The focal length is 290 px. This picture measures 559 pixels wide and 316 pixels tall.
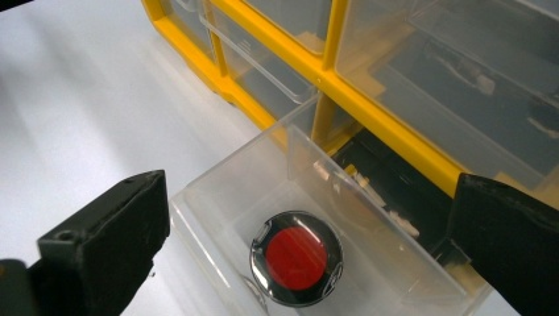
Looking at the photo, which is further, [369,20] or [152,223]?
[369,20]

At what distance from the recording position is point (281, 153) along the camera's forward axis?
0.193m

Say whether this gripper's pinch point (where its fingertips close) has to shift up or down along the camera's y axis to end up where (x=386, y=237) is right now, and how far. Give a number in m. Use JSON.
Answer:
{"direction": "down", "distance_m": 0.034}

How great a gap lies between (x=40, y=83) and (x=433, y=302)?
40.4 centimetres

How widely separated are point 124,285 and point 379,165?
21.1 cm

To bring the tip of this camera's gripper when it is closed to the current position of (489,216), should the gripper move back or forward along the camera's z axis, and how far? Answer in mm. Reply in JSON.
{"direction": "back", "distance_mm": 39}

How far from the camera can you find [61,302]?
0.055m

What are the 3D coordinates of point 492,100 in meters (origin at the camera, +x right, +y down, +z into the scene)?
(0.072, -0.020, 0.095)

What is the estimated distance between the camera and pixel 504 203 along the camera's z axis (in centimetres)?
6.9

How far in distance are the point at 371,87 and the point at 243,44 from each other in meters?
0.096

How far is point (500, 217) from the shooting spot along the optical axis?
0.232 feet

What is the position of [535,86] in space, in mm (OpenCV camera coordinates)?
(77, -22, 84)

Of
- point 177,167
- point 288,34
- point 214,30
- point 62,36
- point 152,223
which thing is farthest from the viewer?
point 62,36

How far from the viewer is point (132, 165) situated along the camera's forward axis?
0.848ft

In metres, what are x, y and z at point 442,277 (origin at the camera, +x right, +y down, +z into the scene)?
(0.072, 0.052, 0.124)

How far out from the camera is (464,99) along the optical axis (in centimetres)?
10.3

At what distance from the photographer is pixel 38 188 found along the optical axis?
9.79 inches

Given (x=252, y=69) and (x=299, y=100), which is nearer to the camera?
(x=299, y=100)

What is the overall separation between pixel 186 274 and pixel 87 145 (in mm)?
160

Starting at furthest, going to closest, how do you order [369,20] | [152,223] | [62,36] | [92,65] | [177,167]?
[62,36] → [92,65] → [177,167] → [369,20] → [152,223]

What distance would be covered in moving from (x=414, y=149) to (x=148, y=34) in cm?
33.9

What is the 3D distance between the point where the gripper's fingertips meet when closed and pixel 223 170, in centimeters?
5.8

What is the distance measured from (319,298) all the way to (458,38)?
0.153m

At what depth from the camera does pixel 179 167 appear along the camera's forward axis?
0.256 meters

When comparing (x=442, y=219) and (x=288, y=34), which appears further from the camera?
(x=442, y=219)

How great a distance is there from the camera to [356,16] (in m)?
0.118

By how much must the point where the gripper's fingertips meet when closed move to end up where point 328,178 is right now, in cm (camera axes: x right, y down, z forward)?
(2.0, 0.3, 5.5)
